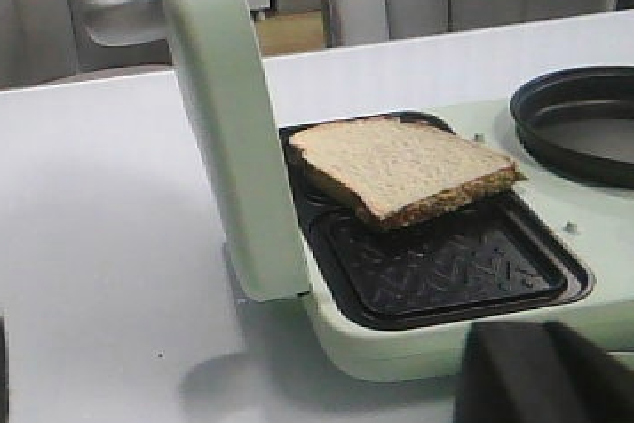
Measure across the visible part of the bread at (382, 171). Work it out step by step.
True size ≈ 11.7 cm
Opposite edges: (314, 183), (496, 153)
Size in the image = √((496 - 314)² + (183 - 153)²) = 184 px
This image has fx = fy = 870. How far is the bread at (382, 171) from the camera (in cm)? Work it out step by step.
Distance = focal length × true size / size in the image = 870 × 11.7 / 184 = 55.3 cm
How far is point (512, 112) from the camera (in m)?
0.596
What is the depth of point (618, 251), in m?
0.476
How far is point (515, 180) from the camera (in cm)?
54.5
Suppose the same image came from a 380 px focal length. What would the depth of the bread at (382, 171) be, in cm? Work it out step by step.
Distance = focal length × true size / size in the image = 380 × 11.7 / 184 = 24.2 cm
